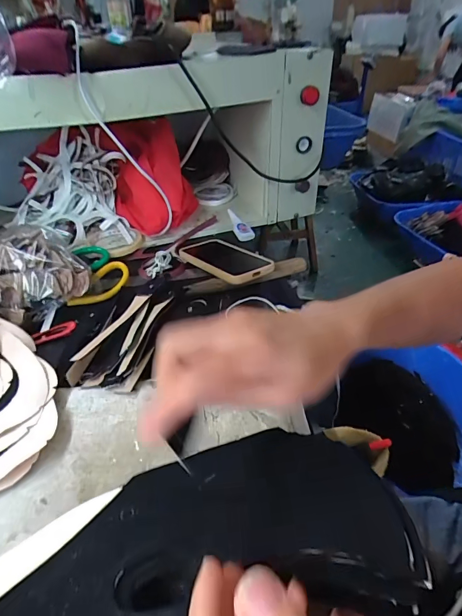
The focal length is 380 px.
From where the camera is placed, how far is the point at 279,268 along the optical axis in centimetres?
57.4

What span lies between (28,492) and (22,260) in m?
0.29

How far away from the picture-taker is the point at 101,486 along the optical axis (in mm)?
301

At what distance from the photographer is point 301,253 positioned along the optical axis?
200.9cm

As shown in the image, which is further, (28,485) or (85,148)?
(85,148)

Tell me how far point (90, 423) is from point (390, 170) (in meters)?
2.35

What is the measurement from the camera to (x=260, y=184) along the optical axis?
2.543ft

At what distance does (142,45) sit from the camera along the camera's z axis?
1.717 feet

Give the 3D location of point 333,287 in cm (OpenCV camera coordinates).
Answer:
(47.3, -9.4, 176.8)

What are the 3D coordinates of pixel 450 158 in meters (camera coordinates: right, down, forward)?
(1.214, -0.830, 2.117)

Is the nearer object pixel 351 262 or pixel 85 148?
pixel 85 148

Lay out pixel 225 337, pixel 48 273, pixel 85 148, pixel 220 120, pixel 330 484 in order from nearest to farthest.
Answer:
pixel 225 337 < pixel 330 484 < pixel 48 273 < pixel 220 120 < pixel 85 148

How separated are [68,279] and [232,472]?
357 millimetres

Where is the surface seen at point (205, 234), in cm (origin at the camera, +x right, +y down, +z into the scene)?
(-4.7, -13.5, 69.8)

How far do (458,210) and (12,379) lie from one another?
206.0 centimetres

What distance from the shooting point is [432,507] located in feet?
1.31

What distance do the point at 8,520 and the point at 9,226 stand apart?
568 mm

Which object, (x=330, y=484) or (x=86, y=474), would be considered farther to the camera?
(x=86, y=474)

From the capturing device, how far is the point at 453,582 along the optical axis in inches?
13.22

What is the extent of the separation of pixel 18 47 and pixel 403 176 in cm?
212.2

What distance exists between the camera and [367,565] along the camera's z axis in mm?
205

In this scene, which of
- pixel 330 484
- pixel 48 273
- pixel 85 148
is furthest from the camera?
pixel 85 148

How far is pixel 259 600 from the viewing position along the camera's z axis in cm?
13.2
